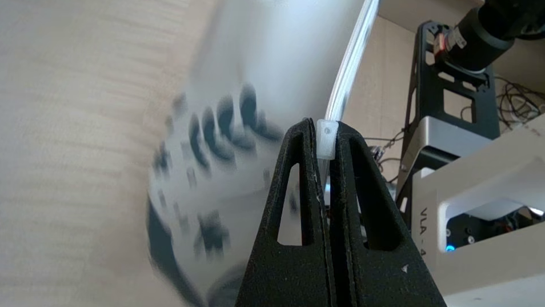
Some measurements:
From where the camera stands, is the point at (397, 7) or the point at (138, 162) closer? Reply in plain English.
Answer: It looks like the point at (138, 162) is nearer.
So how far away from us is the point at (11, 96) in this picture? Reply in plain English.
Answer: The point at (11, 96) sits about 0.208 metres away.
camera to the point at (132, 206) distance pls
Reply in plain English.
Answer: Somewhere near 0.203 metres.
